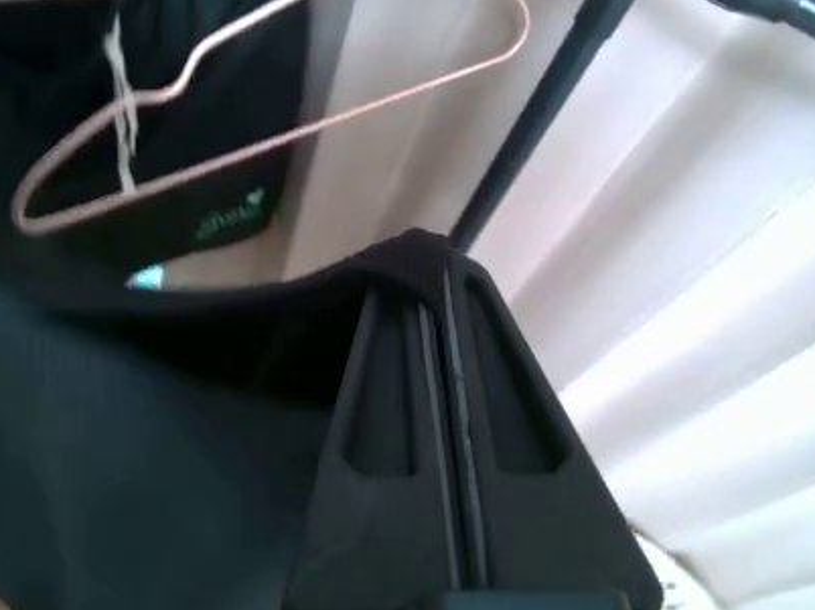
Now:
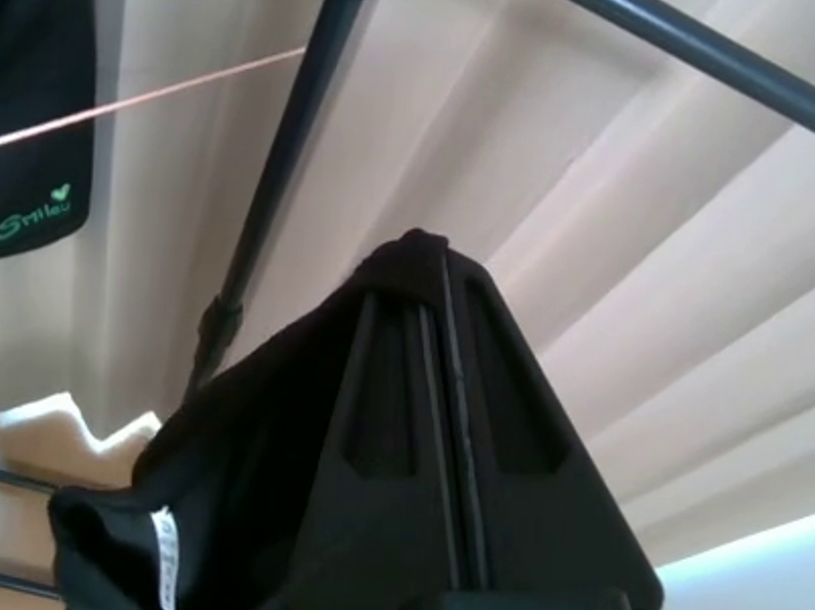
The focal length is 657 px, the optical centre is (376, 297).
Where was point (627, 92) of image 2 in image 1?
out of view
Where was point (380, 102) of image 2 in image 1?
[574, 137]
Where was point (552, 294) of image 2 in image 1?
[732, 351]
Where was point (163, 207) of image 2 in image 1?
[344, 221]
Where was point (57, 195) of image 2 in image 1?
[252, 199]
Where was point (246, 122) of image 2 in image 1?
[437, 148]
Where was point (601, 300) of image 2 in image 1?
[784, 363]
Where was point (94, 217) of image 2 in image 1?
[279, 225]
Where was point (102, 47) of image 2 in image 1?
[317, 70]
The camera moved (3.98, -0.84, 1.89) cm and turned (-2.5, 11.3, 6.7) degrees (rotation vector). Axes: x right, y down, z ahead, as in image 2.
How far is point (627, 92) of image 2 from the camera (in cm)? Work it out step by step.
Same point in image 1: out of view, so can't triangulate
Estimated depth ≈ 55.6 cm
